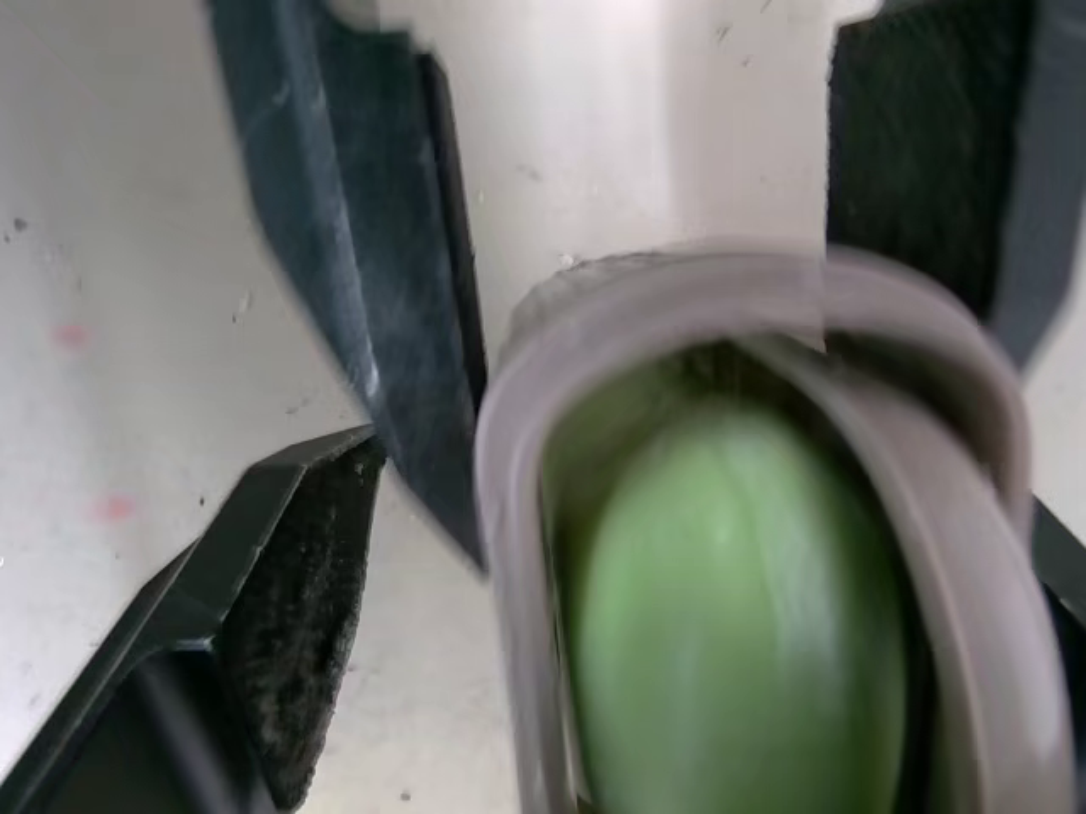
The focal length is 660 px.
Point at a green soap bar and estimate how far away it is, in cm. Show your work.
Position in the image: (737, 635)
Endpoints: (564, 609), (900, 609)
Apparent span = 900 - 564 = 336 px
Actual span ≈ 2.8 cm
Distance from the camera = focal length × actual span / apparent span = 660 × 2.8 / 336 = 5.5 cm
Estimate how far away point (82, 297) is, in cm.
11.8
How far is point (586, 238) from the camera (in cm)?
12.2
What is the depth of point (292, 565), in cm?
6.7
